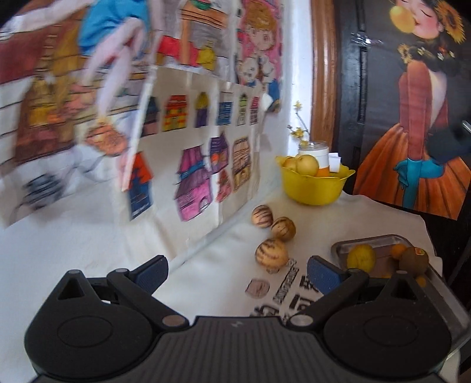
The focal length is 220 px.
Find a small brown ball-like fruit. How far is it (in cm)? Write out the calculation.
Pixel: (262, 216)
Opposite edges: (262, 205), (262, 227)
Apparent size = 227 - 205 = 22 px
Physical size ~ 4.6 cm
Distance = focal length * physical size / apparent size = 220 * 4.6 / 22 = 46.0 cm
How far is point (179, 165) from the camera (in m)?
0.292
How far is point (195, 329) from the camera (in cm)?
5.6
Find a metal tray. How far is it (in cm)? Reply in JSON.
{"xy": [385, 266], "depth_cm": 32.8}
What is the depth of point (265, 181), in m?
0.578
